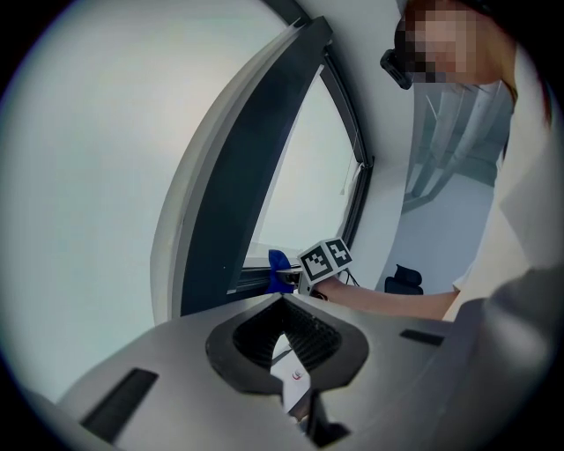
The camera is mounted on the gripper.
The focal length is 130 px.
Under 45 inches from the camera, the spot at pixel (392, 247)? yes
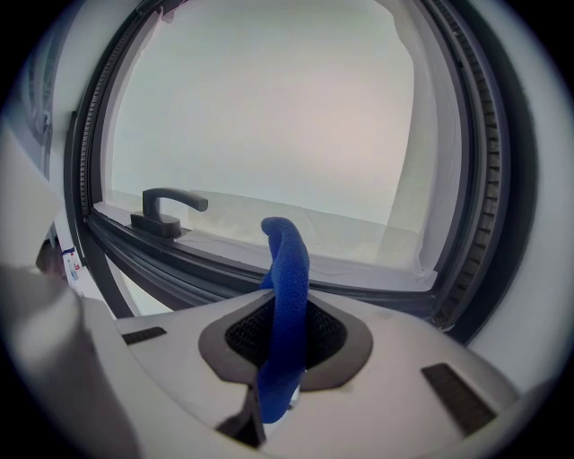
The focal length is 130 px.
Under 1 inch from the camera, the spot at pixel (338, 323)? no
